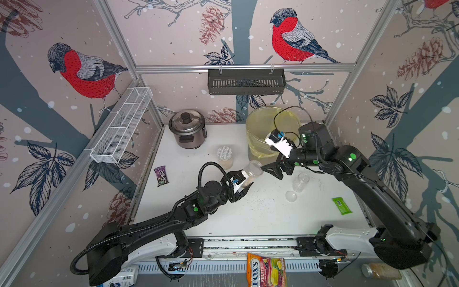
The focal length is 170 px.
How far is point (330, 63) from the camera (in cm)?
95.0
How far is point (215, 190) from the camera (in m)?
0.56
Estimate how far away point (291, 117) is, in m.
0.88
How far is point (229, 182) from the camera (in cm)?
65.6
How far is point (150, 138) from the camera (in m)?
1.19
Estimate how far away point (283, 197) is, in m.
0.90
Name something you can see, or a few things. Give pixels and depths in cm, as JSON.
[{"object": "clear plastic jar lid", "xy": [290, 196], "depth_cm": 90.3}, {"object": "green snack packet", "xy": [344, 209], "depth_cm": 84.5}, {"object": "purple M&M's candy packet", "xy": [162, 179], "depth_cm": 94.7}, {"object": "black hanging wire basket", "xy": [235, 81], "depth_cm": 108.0}, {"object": "silver rice cooker", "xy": [187, 126], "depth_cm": 98.7}, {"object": "white wire mesh shelf", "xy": [139, 96], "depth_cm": 94.8}]
